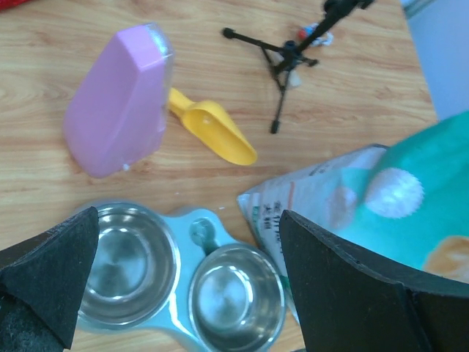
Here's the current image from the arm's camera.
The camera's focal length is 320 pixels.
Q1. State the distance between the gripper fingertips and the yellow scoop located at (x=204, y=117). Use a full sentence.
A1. Measured from the fingertips, the yellow scoop located at (x=204, y=117) is 30.8 cm away.

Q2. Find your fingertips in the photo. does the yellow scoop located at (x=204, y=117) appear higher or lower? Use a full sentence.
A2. The yellow scoop located at (x=204, y=117) is higher in the photo.

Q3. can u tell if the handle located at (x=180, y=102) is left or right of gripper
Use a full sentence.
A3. Relative to the end effector, the handle located at (x=180, y=102) falls on the left.

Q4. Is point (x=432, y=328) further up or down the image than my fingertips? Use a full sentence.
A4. In the image, point (x=432, y=328) appears further down.

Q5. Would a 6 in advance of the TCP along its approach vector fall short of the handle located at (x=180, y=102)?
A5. Yes.

